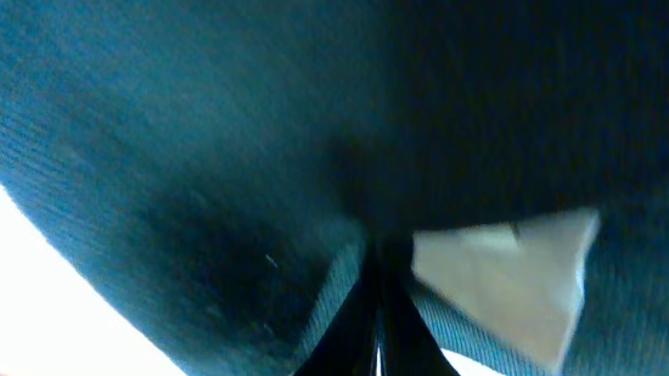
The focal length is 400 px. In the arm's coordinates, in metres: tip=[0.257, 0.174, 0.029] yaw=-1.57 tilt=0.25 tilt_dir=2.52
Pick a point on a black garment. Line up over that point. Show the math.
Black garment: at (276, 100)
Where the gripper would land: (394, 201)
Error right in the image: about -0.036 m
Error up in the image: about 0.029 m
Image right, in the arm's axes = (cos(yaw), sin(yaw)) = (cos(-1.57), sin(-1.57)) = (0.001, -1.000)
Image up, in the arm's axes = (-sin(yaw), cos(yaw)) = (1.000, 0.001)
Move = error right * image right + error up * image up = -0.036 * (0.001, -1.000) + 0.029 * (1.000, 0.001) = (0.029, 0.036) m
New position = tip + move = (0.257, 0.174) + (0.029, 0.036) = (0.286, 0.210) m
Length of the move = sqrt(0.029^2 + 0.036^2) = 0.046 m
Lined up before the move (within 0.02 m)? 0.046 >= 0.02, so no
